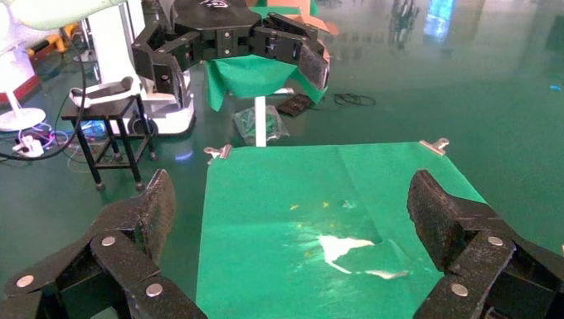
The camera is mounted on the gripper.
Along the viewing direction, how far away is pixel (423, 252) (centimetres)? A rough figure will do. Pixel (423, 252) is at a depth of 65 centimetres.
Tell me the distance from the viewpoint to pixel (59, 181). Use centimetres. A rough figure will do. The distance between the lens and pixel (59, 181) is 178 centimetres.
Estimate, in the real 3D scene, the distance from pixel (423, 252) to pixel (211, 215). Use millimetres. From pixel (423, 252) to pixel (211, 215) it is 403 millimetres.
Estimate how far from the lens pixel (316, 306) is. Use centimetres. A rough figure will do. The distance from the camera to pixel (316, 306) is 56 centimetres.
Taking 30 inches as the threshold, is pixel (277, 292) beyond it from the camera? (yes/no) no
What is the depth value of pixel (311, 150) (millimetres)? Pixel (311, 150) sits 918 millimetres from the camera.
